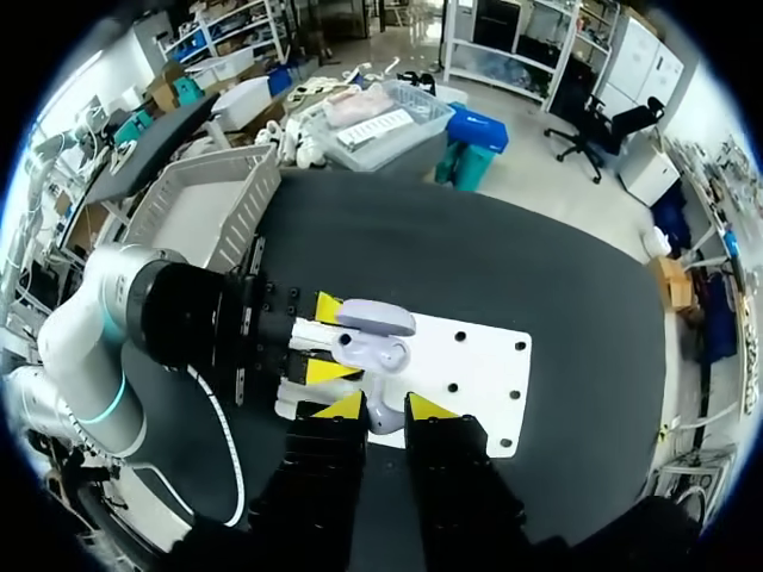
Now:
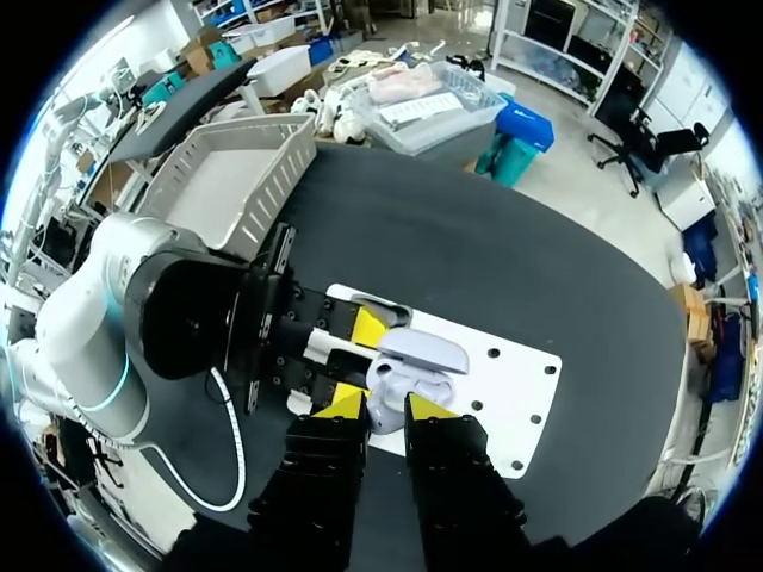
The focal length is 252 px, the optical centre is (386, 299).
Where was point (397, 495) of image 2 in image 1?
[392, 487]
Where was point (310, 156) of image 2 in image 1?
[275, 183]
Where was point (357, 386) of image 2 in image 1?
[326, 361]
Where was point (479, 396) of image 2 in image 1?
[453, 377]
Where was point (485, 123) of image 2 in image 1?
[436, 133]
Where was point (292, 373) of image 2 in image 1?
[271, 357]
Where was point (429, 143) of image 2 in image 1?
[385, 159]
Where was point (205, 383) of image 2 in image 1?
[197, 401]
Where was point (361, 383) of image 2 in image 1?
[329, 357]
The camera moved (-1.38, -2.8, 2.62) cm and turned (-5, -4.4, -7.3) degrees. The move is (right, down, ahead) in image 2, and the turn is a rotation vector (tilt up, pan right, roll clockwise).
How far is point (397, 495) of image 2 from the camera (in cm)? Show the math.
Same point in image 1: (392, 487)
Lens distortion: too large to triangulate
Estimated depth ~ 23.0 cm
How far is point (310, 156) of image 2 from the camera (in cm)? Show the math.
Same point in image 1: (275, 183)
Lens distortion: too large to triangulate
Estimated depth ~ 34.8 cm
